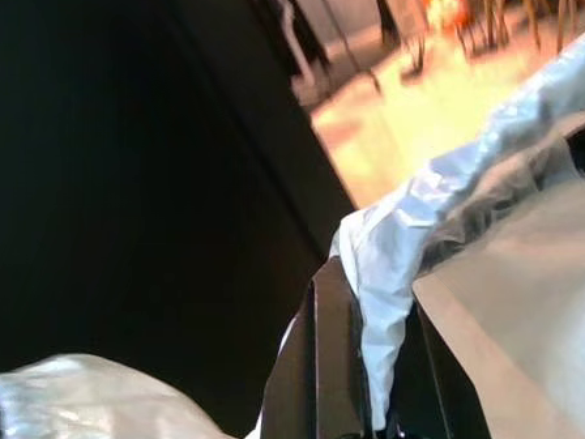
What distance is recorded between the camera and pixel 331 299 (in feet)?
0.266

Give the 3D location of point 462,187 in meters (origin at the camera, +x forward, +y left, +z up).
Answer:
(0.077, -0.025, 0.005)

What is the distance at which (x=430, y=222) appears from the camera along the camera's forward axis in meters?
0.077

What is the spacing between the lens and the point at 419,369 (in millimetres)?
73

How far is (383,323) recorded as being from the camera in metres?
0.077

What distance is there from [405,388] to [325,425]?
1.2 centimetres

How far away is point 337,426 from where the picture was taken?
6.9cm

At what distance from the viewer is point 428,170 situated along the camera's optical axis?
0.081m

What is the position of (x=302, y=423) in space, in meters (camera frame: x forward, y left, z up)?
(0.069, -0.001, -0.027)

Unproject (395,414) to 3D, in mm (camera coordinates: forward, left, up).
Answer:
(69, -13, -26)

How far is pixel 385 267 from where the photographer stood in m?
0.080

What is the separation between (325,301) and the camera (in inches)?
3.19

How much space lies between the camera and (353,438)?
6.8 centimetres

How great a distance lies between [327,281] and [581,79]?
0.050 m
